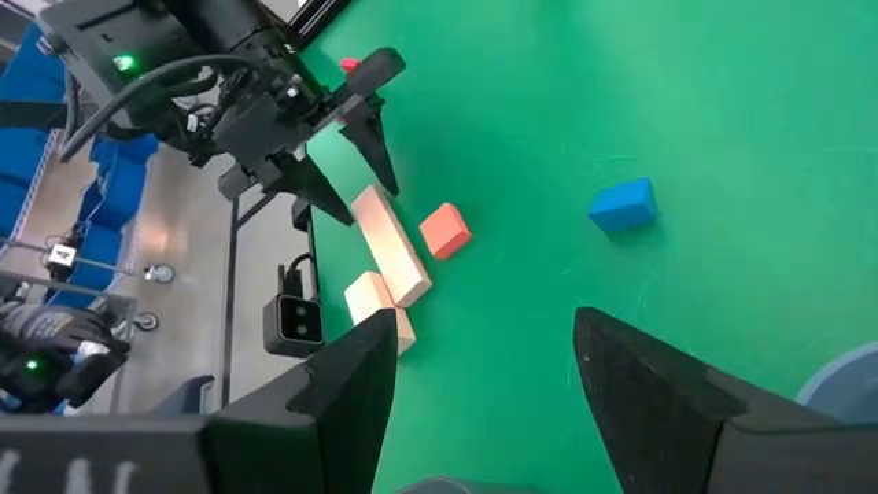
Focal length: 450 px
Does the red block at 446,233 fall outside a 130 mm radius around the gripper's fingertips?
Yes.

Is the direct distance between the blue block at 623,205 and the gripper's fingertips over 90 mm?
Yes.

